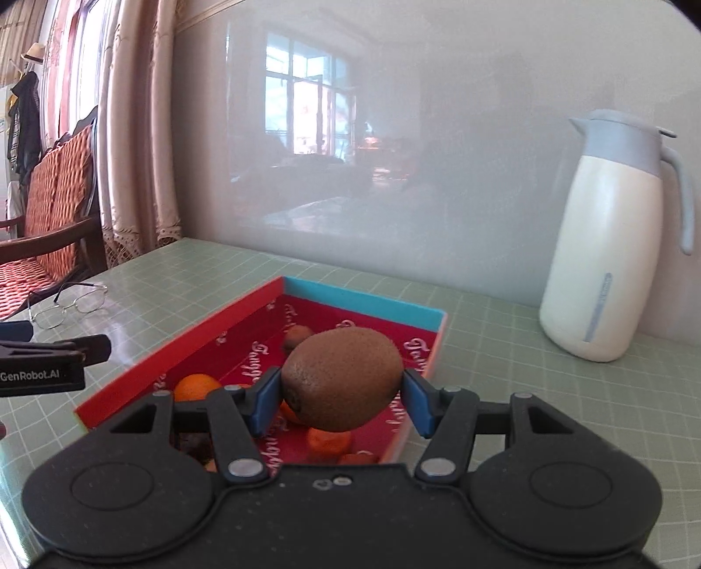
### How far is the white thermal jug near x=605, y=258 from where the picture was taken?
Its depth is about 23.9 cm.

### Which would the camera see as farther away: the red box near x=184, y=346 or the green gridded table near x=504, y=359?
Probably the green gridded table.

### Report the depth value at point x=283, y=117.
It's about 49.4 cm away.

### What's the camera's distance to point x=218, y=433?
I'd estimate 6.8 cm.

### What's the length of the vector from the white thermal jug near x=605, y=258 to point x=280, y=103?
Best guess: 52.9 cm.

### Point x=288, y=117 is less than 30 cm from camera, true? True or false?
false

